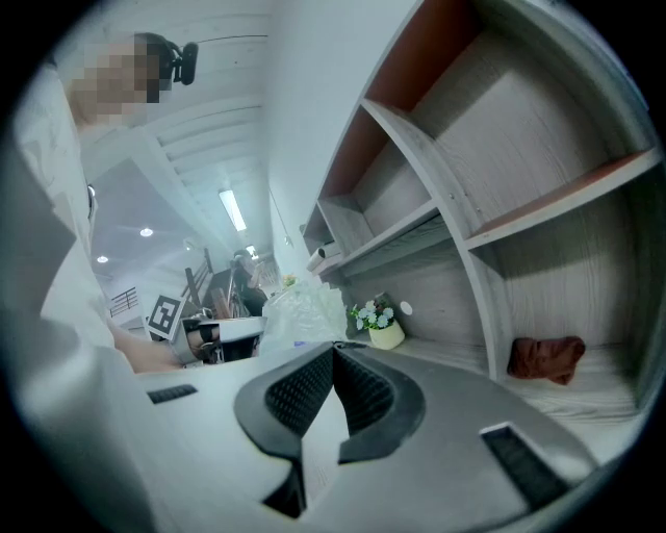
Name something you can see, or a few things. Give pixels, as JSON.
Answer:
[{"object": "pack", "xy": [302, 312]}]

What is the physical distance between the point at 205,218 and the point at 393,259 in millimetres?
3194

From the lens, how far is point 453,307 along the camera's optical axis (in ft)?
1.065

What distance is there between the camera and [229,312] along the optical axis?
209.4cm

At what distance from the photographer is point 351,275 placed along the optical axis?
72.4 cm

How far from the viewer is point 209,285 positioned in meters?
3.669

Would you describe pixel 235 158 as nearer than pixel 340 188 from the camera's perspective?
No

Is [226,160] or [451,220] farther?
[226,160]

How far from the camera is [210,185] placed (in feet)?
5.917

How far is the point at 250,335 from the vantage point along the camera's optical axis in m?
0.204

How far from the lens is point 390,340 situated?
485mm

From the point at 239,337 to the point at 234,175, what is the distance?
8.271 ft

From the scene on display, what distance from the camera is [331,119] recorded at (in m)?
0.447

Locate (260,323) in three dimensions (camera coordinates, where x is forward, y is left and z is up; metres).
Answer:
(0.216, 0.109, -0.090)

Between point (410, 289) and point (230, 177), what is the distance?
2594 millimetres

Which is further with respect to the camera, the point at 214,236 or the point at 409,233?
the point at 214,236

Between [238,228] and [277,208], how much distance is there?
48.09 inches

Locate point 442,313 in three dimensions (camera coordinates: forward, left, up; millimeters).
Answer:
(358, -290, -134)
